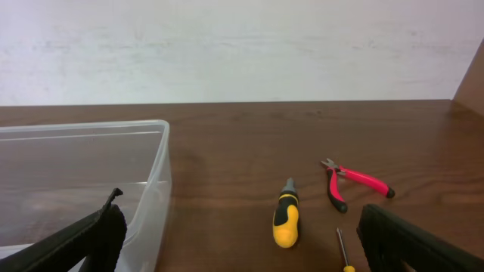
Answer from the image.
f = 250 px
For alignment with the yellow-handled screwdriver at [286, 214], the direction of travel is right.
The axial distance from the jaws to the yellow-handled screwdriver at [286, 214] is 14.0 cm.
